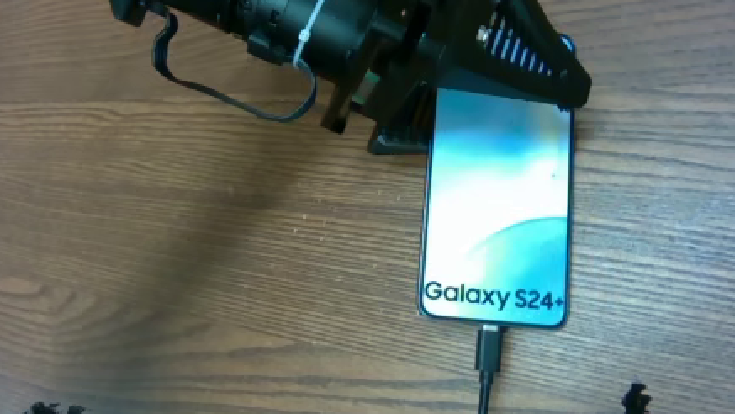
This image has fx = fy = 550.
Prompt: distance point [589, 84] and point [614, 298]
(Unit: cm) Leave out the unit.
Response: 10.5

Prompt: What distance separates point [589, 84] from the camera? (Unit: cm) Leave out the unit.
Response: 25.3

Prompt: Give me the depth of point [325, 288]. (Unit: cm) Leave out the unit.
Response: 33.7

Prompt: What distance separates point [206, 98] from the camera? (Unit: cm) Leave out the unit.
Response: 41.6

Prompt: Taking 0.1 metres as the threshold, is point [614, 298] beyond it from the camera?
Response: yep

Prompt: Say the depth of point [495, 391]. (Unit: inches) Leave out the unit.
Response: 11.2

